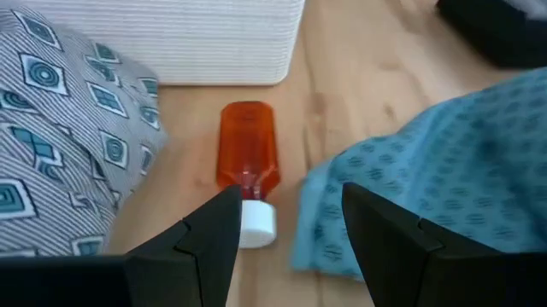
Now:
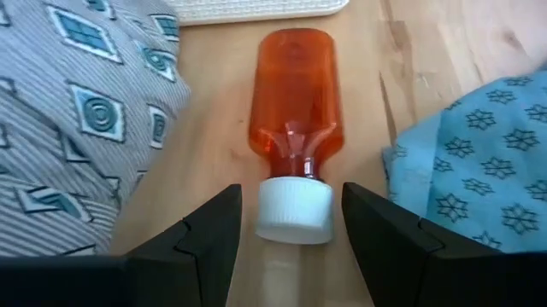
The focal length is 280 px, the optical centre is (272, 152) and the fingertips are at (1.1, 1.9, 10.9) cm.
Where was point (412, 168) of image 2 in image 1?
[312, 190]
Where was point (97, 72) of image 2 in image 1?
[114, 124]
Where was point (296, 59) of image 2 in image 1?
[248, 122]
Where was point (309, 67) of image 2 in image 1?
[257, 128]
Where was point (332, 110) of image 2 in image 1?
[272, 157]
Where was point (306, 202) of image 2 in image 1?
[258, 216]
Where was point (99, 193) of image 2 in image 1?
[107, 202]
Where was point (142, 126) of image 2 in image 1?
[137, 159]
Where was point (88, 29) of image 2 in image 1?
[108, 95]
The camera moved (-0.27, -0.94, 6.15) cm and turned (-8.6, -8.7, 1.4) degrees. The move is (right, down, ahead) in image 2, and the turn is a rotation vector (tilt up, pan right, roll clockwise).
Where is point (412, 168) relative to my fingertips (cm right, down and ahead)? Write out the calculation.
Same point in image 1: (312, 190)
Lens distortion: small
With the camera's turn undone = (312, 190) rotated by (8.6, 8.7, -1.4) degrees = (357, 147)
Disparity in x = 357 - 412 = -55 px
Pixels from centre = 357 - 272 = 85 px
Depth = (focal length × move right - pixels from centre × move ahead) / disparity = (280 × (-0.27) - 85 × 6.15) / (-55) = (-75.6 - 522.75) / (-55) = -598.35 / (-55) = 10.9 cm
Right of the camera = (x - centre x) × depth / focal length = (412 - 272) × 10.9 / 280 = 5.5 cm
Down from the camera = (y - centre y) × depth / focal length = (168 - 152) × 10.9 / 280 = 0.6 cm
Offset = (right, down, depth) - fingertips = (5.5, 0.6, 10.9) - (1.1, 1.9, 10.9) = (4.4, -1.3, 0.0) cm
Between the fingers? maybe
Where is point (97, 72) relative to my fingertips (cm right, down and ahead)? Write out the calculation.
Same point in image 1: (114, 124)
Lens distortion: small
With the camera's turn undone = (114, 124) rotated by (8.6, 8.7, -1.4) degrees = (162, 87)
Disparity in x = 162 - 97 = 65 px
Pixels from centre = 162 - 272 = -110 px
Depth = (focal length × move right - pixels from centre × move ahead) / disparity = (280 × (-0.27) - (-110) × 6.15) / 65 = (-75.6 - (-676.5)) / 65 = 600.9 / 65 = 9.2 cm
Right of the camera = (x - centre x) × depth / focal length = (97 - 272) × 9.2 / 280 = -5.7 cm
Down from the camera = (y - centre y) × depth / focal length = (72 - 152) × 9.2 / 280 = -2.6 cm
Offset = (right, down, depth) - fingertips = (-5.7, -2.6, 9.2) - (1.1, 1.9, 10.9) = (-6.8, -4.5, -1.7) cm
Between the fingers? no
